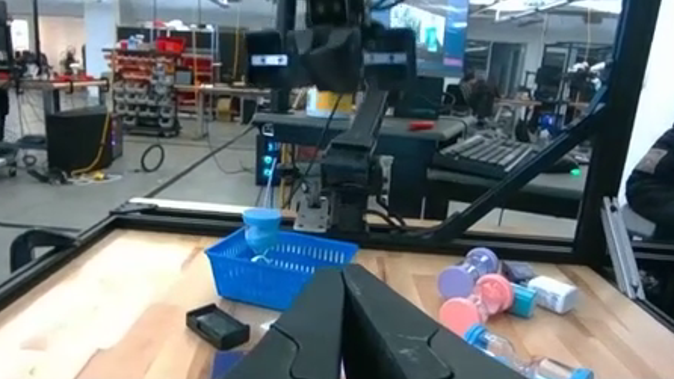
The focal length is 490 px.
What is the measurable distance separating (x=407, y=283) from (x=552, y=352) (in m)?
0.189

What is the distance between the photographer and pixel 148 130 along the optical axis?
5486 millimetres

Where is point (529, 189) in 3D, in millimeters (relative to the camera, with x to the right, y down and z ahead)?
(379, 1, 1003)

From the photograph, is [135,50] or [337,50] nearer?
[337,50]

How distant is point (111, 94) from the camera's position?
5.007 m

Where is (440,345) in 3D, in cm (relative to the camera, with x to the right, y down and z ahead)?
(1.4, 2.2, 6.9)

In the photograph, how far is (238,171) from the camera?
4.572m

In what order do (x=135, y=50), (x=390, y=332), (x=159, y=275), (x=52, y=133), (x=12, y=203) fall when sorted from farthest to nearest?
(x=135, y=50), (x=52, y=133), (x=12, y=203), (x=159, y=275), (x=390, y=332)

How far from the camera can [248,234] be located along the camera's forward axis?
0.535 m

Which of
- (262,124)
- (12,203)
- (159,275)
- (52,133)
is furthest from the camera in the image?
(52,133)

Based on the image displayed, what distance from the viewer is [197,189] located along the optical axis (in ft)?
12.734

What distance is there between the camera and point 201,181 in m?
4.106

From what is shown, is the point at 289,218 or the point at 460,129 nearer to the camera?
the point at 289,218

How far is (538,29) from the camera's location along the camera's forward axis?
4853 millimetres

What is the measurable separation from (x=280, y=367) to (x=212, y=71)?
18.245 feet

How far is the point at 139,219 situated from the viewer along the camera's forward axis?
2.446ft

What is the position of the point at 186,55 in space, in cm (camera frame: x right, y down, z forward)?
(-165.0, -146.8, 523.9)

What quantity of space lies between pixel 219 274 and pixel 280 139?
2.122 ft

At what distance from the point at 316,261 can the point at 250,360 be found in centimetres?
54.7

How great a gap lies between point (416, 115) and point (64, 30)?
4919 mm

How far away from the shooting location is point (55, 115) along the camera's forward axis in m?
3.891

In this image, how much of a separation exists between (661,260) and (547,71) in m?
4.523

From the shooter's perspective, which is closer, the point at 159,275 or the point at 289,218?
the point at 159,275
